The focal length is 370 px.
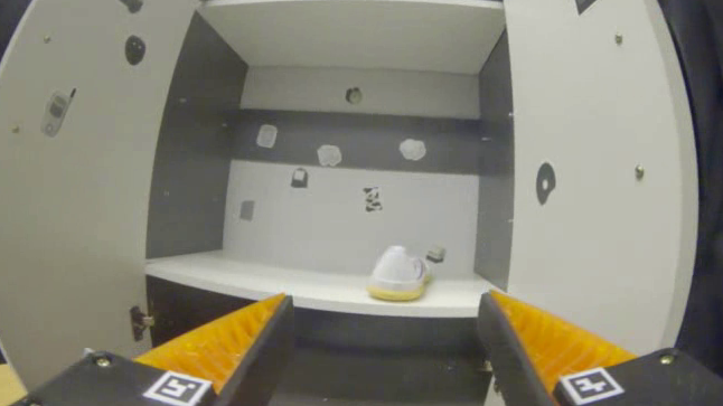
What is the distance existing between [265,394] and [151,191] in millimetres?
442

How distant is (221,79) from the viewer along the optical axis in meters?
0.599

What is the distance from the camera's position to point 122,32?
30.1 cm

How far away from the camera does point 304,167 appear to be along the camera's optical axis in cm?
70.6

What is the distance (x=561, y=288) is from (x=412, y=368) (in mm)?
442

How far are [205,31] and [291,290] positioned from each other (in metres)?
0.482

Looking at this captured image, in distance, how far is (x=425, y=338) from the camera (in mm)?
666

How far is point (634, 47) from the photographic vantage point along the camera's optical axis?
15.4 centimetres

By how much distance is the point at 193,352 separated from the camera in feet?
0.329

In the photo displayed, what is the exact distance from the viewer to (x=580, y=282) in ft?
0.760

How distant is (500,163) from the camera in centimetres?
51.9

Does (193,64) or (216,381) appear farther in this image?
(193,64)

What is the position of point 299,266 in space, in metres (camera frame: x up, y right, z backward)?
(-0.147, -0.124, -0.703)

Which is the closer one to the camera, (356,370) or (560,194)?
(560,194)

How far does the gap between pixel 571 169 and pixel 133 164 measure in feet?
1.567

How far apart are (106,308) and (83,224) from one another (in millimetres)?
123

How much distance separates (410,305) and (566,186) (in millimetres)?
243

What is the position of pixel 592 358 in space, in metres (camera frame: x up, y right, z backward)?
(-0.058, 0.068, -0.085)

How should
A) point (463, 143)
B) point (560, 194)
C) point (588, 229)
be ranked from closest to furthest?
point (588, 229)
point (560, 194)
point (463, 143)

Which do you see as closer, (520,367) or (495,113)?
(520,367)

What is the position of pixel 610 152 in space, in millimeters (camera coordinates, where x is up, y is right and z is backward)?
(32, 167, -197)

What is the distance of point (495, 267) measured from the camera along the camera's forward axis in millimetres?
529

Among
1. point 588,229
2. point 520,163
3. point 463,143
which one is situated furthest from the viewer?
point 463,143
